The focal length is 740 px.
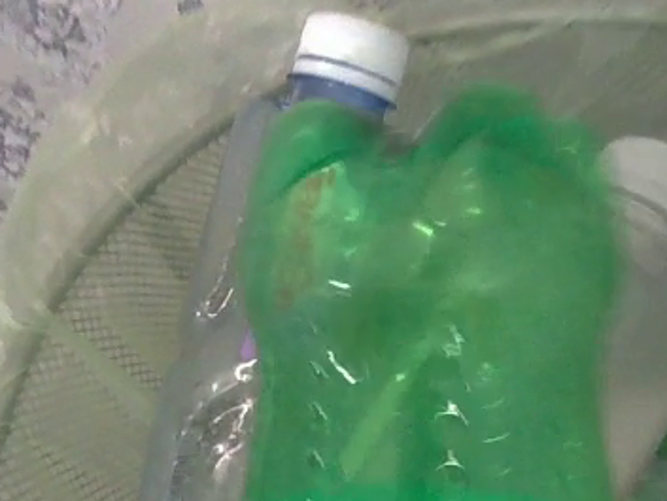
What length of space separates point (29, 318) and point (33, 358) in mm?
11

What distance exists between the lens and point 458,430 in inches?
4.52

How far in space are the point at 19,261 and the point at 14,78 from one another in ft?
0.530

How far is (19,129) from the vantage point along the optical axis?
0.347 metres

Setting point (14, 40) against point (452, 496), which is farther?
point (14, 40)

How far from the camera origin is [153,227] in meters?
0.234

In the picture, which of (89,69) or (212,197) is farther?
(89,69)

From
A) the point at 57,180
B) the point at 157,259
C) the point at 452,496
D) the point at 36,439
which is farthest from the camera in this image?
the point at 157,259

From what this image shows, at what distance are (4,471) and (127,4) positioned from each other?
195 mm

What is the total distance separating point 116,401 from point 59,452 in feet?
0.084

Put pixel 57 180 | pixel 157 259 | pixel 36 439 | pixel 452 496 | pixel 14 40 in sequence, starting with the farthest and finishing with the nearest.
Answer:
pixel 14 40, pixel 157 259, pixel 57 180, pixel 36 439, pixel 452 496

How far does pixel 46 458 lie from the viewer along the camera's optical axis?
18.4 cm

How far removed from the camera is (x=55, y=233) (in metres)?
0.203

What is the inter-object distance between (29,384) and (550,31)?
0.597 feet

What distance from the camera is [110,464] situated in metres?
0.202

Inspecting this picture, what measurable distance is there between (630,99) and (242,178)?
123 millimetres

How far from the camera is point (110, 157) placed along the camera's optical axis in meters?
0.221

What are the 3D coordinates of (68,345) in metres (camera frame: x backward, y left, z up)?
(-0.199, 0.074, -0.026)

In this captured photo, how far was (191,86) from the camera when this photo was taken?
233mm

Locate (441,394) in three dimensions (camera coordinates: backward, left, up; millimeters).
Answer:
(-117, -17, -23)

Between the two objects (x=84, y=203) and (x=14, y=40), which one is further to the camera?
(x=14, y=40)

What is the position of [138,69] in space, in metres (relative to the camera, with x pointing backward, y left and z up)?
(-0.228, 0.060, 0.056)

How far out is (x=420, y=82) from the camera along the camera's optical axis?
25.1 centimetres
